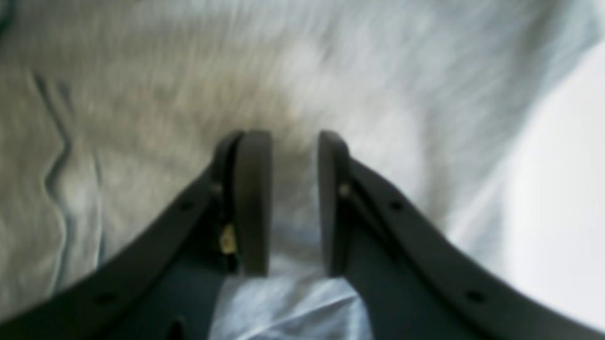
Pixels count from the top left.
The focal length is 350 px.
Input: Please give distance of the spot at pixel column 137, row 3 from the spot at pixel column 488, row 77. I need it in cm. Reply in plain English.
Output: The spot at pixel column 137, row 3 and the spot at pixel column 488, row 77 are 15.8 cm apart.
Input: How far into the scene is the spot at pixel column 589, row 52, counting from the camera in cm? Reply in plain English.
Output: From the lens, the spot at pixel column 589, row 52 is about 15.1 cm away.
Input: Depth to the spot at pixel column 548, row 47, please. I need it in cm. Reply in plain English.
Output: The estimated depth of the spot at pixel column 548, row 47 from the camera is 14.8 cm.
